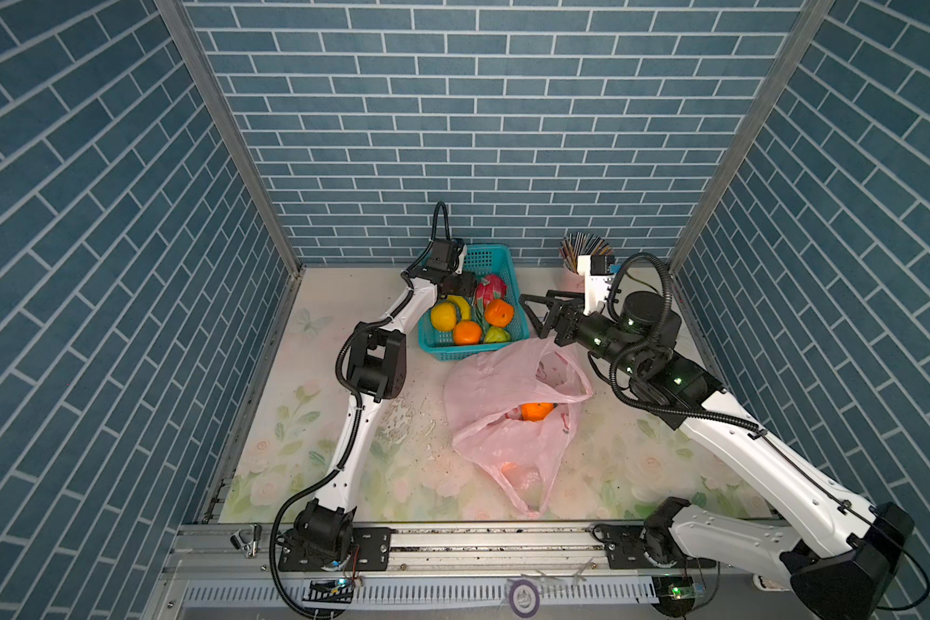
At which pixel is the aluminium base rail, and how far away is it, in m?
(525, 560), 0.747 m
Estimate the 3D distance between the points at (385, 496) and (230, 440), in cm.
41.4
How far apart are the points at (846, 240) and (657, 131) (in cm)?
44.0
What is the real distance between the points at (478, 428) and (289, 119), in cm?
80.5
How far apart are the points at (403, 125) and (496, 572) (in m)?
0.954
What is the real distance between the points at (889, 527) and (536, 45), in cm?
88.6
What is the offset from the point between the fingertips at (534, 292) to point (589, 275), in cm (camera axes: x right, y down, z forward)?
6.8, -2.3, -8.1
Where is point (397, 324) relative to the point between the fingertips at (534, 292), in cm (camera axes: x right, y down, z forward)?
-24.2, 5.8, 4.7
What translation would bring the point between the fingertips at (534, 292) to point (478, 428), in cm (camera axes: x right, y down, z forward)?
-9.2, 26.2, 10.1
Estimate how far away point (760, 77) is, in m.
0.852
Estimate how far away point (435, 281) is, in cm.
84.6
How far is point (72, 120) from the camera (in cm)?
56.1
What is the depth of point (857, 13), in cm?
69.3
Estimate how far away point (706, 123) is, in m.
0.931
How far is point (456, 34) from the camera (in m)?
0.784
